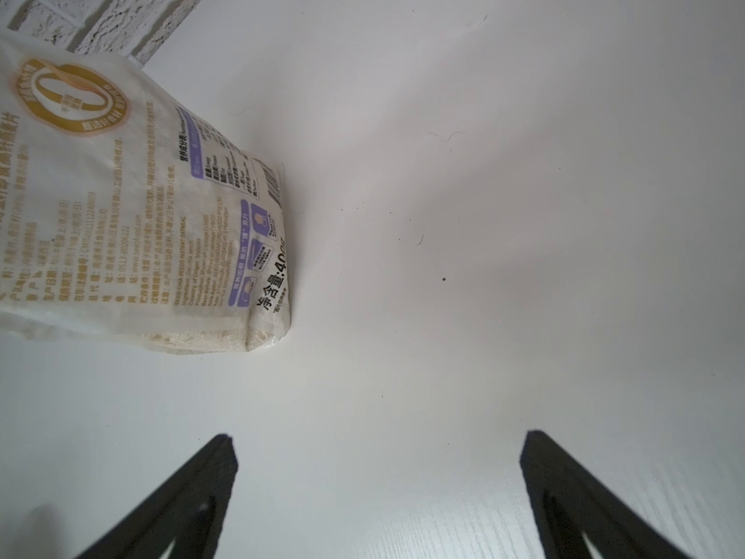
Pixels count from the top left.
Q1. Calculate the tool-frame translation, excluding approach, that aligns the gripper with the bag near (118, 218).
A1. left 13.7cm, up 4.1cm

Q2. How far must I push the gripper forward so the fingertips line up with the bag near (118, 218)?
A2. about 9.2cm

